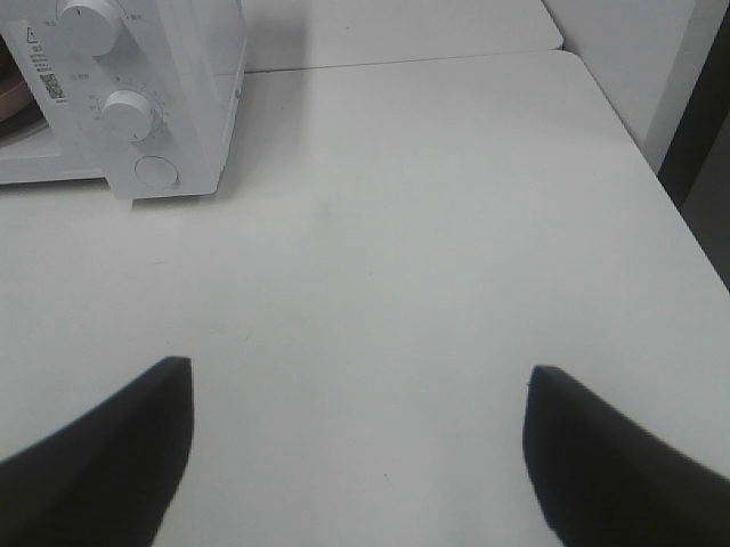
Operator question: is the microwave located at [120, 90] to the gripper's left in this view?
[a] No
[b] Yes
[b] Yes
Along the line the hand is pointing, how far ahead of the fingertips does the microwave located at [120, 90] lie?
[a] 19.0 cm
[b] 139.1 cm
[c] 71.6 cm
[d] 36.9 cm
[d] 36.9 cm
